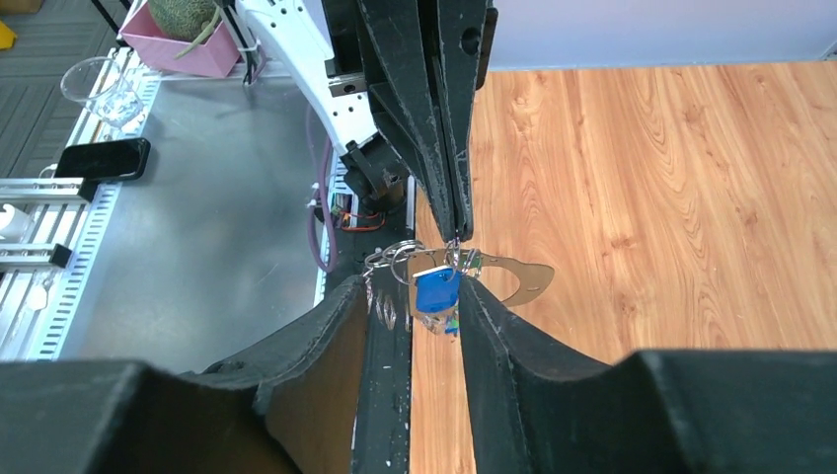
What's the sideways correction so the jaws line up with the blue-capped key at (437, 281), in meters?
0.017 meters right
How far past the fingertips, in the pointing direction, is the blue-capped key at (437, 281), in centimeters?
2.9 centimeters
